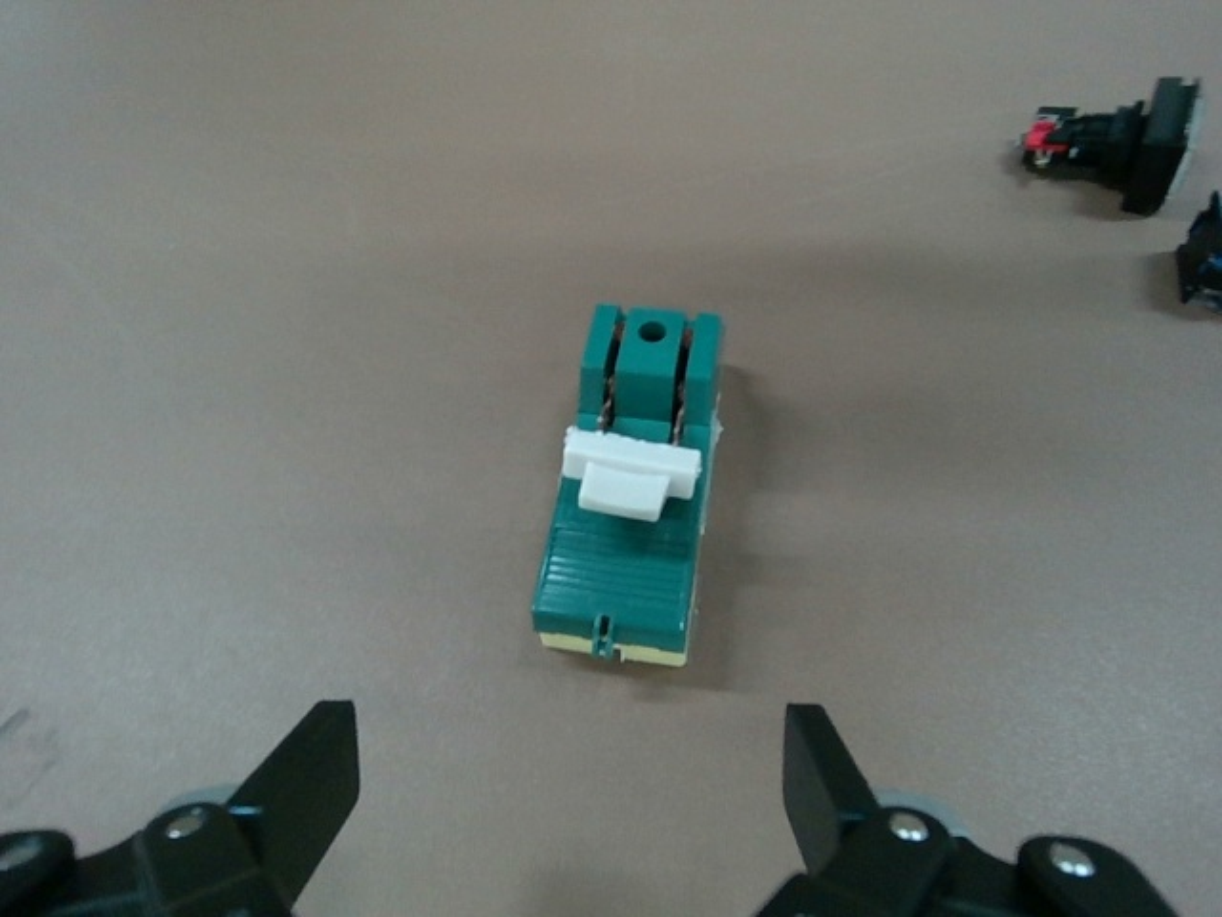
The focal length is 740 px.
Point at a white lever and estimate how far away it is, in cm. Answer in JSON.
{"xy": [627, 478], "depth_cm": 20.4}
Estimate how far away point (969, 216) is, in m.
0.323
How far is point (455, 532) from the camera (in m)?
0.253
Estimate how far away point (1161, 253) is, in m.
0.305
